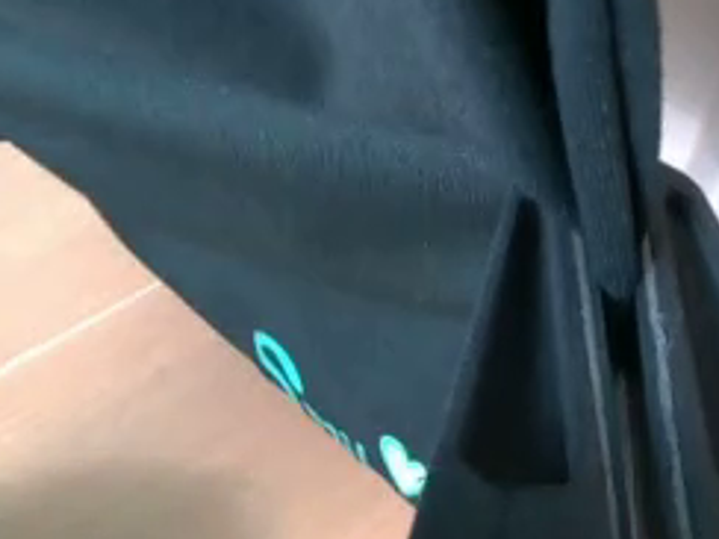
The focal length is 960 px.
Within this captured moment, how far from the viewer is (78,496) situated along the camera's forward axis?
1.218 meters

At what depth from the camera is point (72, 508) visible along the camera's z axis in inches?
47.66

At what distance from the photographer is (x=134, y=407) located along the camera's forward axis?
4.166ft

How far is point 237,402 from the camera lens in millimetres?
1268

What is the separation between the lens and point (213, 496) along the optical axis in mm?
1209

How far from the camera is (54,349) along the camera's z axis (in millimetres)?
1312
